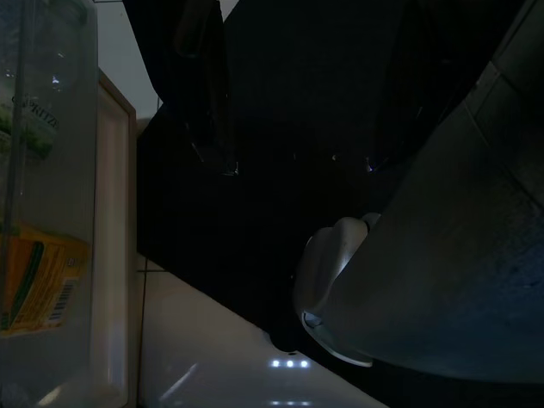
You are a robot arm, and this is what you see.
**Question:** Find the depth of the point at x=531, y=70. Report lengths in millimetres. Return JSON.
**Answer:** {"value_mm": 74}

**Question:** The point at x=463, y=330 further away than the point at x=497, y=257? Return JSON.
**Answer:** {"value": true}

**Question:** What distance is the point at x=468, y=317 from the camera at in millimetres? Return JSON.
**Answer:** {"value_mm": 130}

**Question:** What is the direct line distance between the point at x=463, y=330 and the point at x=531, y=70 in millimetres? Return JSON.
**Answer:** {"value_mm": 101}

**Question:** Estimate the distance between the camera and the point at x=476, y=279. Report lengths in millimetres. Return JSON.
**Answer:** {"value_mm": 119}

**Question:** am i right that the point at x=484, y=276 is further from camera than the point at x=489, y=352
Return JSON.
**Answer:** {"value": false}

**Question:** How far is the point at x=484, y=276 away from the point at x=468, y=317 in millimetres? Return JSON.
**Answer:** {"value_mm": 23}

